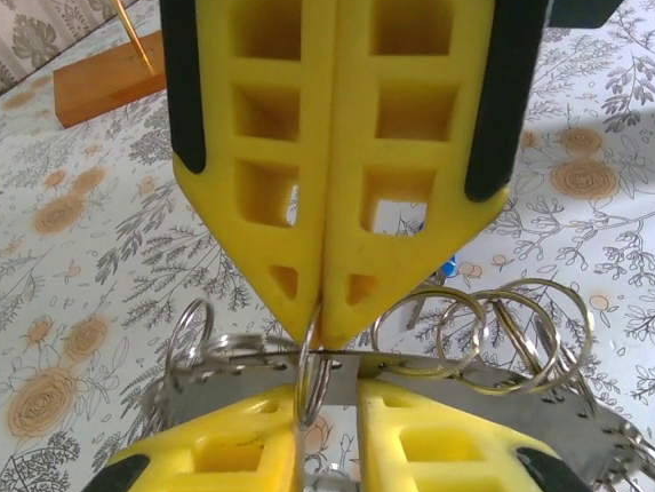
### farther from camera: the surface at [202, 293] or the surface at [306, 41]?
The surface at [202, 293]

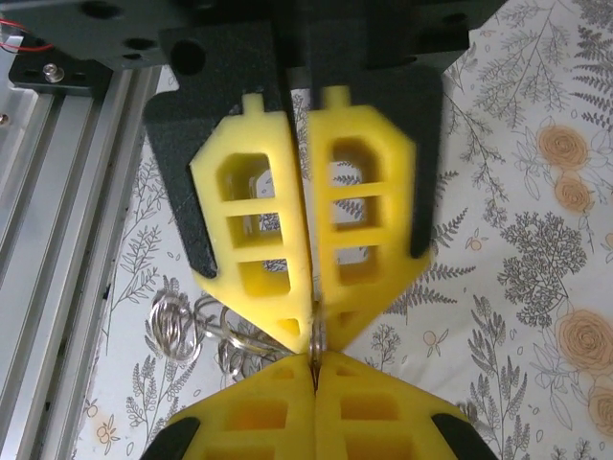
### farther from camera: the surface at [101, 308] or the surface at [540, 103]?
The surface at [540, 103]

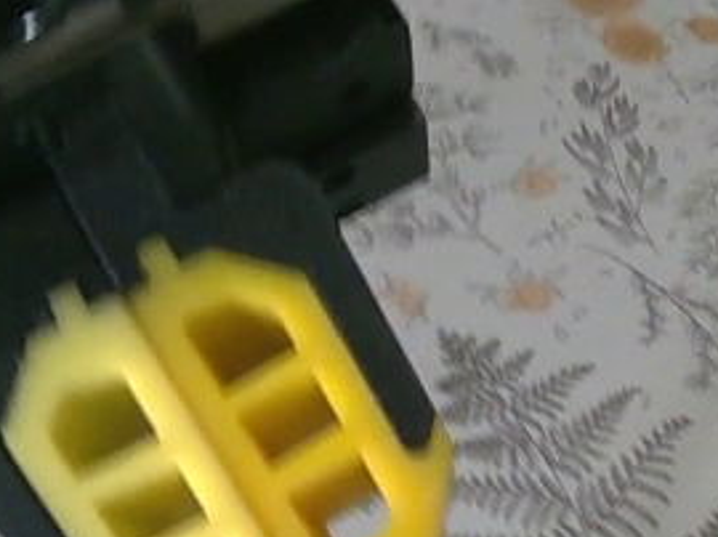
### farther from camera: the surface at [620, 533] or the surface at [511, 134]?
The surface at [511, 134]

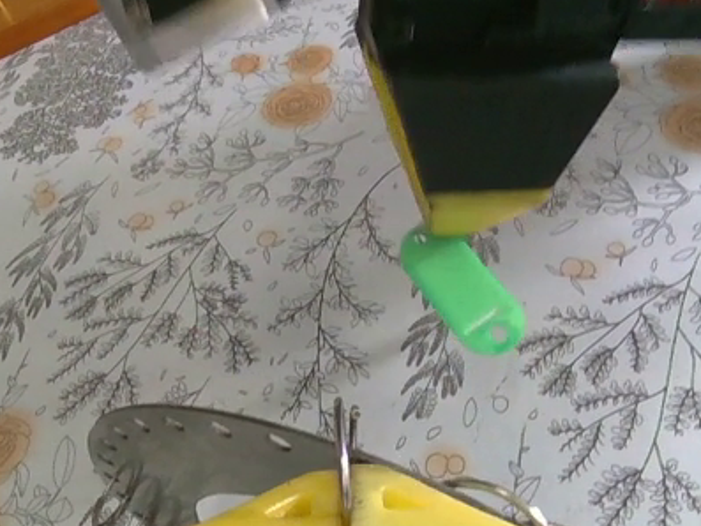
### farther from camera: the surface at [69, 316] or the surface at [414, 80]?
The surface at [69, 316]

